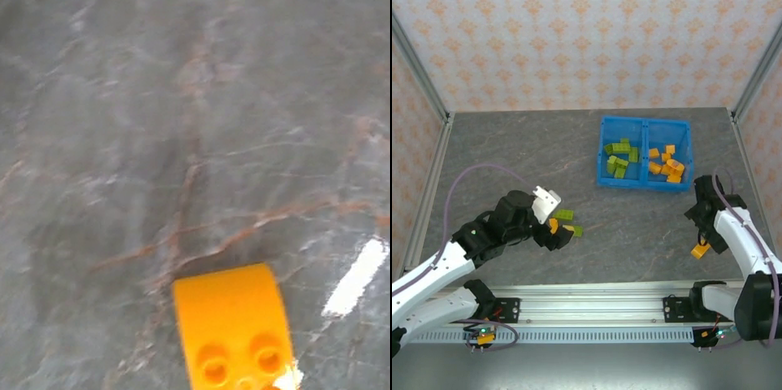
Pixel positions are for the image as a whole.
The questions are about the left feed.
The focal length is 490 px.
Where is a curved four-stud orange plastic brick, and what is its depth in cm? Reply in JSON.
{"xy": [240, 361], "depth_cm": 14.5}
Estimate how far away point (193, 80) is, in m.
0.16
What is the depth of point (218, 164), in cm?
16.0
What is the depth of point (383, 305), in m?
0.16
